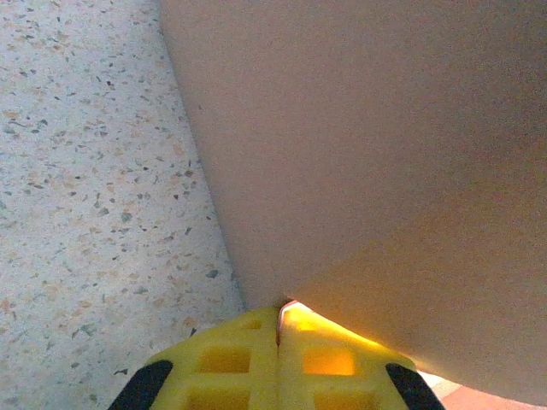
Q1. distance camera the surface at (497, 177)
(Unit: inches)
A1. roughly 1.7 inches

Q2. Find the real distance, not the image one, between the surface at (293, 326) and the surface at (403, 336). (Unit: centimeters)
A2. roughly 2.5 centimeters

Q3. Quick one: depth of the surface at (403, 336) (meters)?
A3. roughly 0.066 meters

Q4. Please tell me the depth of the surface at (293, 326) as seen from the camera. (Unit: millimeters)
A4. roughly 78 millimeters

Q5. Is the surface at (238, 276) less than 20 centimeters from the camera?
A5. yes

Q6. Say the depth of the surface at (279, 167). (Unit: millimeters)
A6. roughly 77 millimeters

